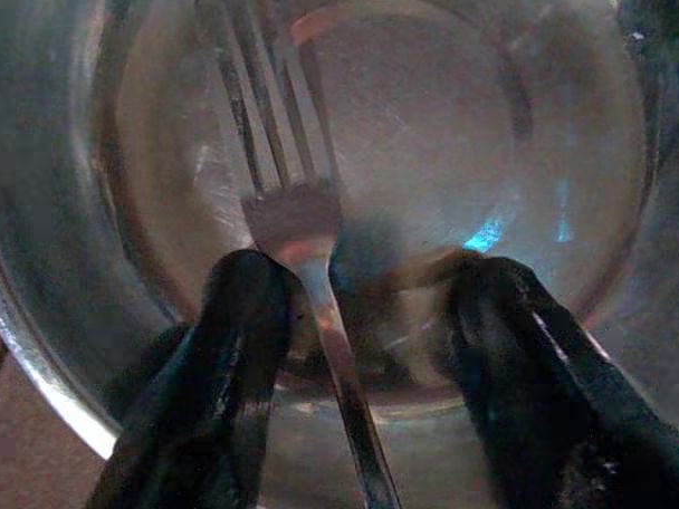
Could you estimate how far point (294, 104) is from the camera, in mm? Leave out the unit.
105
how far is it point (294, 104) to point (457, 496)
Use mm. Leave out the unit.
90
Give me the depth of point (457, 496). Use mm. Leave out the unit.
86
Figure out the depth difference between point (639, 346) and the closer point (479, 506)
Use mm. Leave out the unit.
35
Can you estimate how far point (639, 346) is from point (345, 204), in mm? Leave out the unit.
86
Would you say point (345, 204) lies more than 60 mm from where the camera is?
Yes.
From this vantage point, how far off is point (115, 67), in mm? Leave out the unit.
114
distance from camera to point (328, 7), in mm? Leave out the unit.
112
